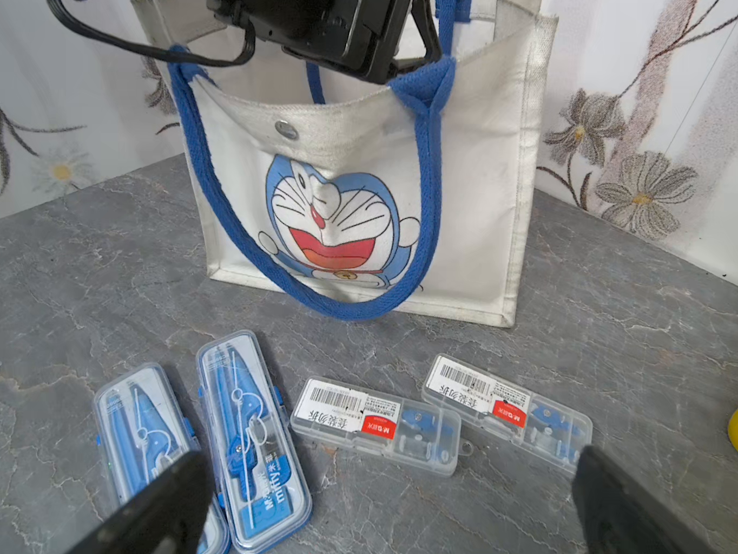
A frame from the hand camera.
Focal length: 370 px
1. By how much, and which way, is the white canvas bag located at (476, 204) off to the side of the gripper?
6.5 cm to the right
